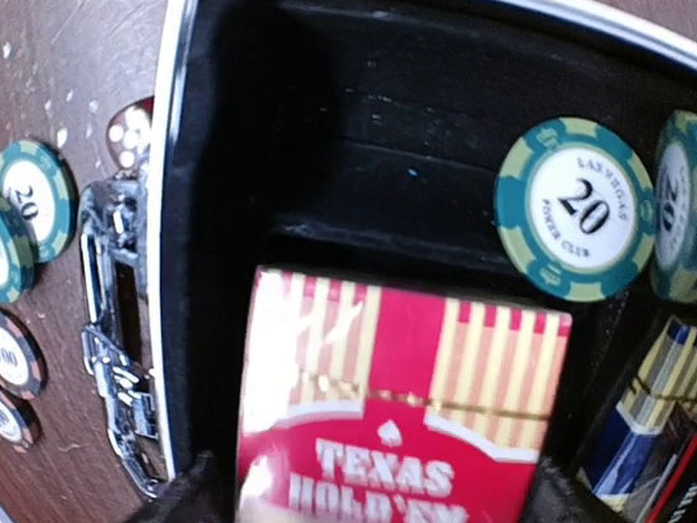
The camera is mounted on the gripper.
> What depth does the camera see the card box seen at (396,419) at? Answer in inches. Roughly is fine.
3 in
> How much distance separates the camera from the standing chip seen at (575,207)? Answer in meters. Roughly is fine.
0.08 m
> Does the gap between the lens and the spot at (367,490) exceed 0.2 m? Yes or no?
no
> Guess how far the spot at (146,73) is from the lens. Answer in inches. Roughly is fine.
4 in
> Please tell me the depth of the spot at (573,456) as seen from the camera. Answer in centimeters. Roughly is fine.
11 cm
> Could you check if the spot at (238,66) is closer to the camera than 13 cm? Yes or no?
yes
